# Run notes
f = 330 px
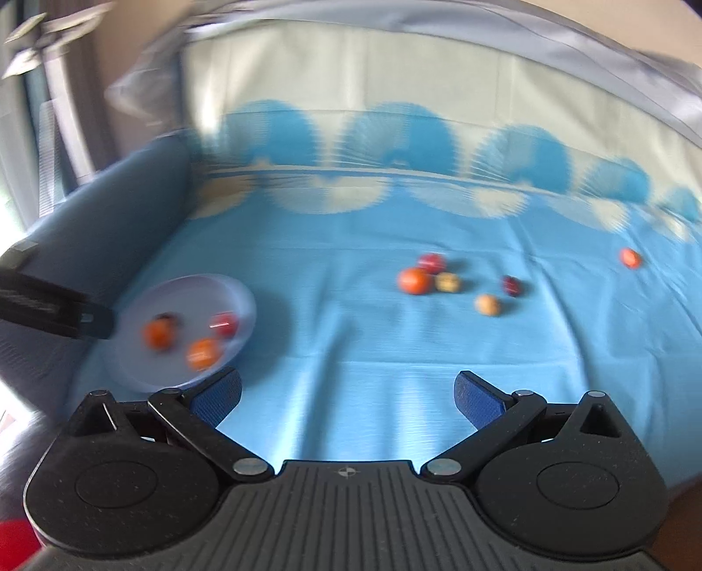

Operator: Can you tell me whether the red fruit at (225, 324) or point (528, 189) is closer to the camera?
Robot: The red fruit at (225, 324).
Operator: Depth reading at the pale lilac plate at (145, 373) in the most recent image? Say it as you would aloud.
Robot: Thirty-three centimetres.
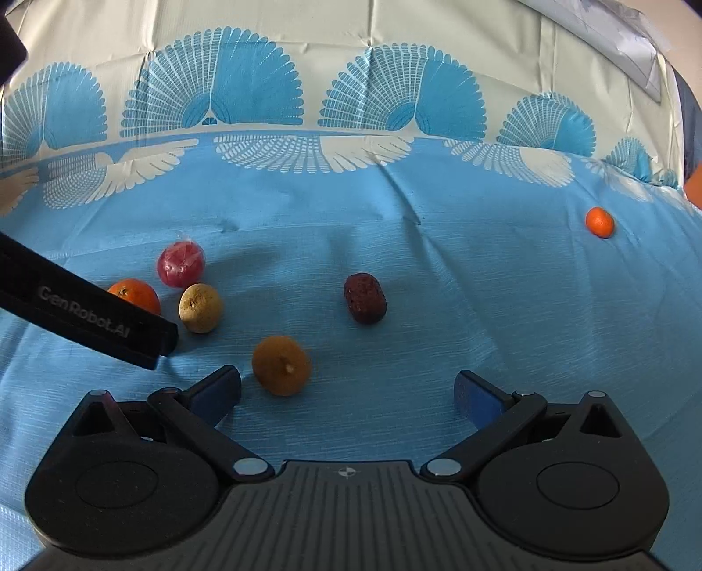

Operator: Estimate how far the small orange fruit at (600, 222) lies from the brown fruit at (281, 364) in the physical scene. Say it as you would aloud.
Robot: Thirty-six centimetres.
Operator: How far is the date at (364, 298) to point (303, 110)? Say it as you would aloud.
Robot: Thirty-six centimetres.
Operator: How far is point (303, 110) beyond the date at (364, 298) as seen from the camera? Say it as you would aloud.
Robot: Twenty-four centimetres.
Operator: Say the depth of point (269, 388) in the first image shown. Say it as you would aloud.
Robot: Thirty-three centimetres.
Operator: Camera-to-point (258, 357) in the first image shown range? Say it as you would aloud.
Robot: Thirty-seven centimetres.
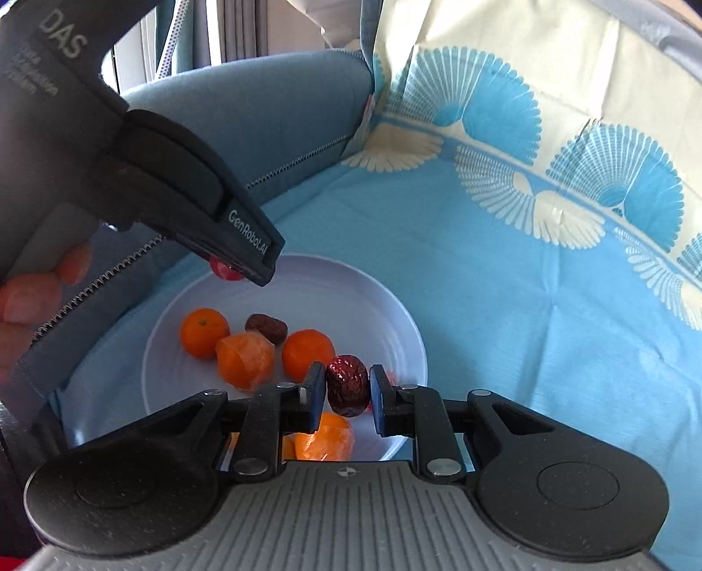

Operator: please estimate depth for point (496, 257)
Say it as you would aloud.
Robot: Thirty-four centimetres.
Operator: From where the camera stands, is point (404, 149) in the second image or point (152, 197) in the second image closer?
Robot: Point (152, 197) in the second image.
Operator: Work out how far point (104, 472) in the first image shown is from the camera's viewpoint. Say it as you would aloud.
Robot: Four centimetres.
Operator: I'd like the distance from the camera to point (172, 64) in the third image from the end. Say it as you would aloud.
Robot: Fifty-six centimetres.
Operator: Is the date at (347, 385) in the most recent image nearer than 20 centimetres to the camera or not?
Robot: Yes.
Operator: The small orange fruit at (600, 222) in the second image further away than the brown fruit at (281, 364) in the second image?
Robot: Yes.
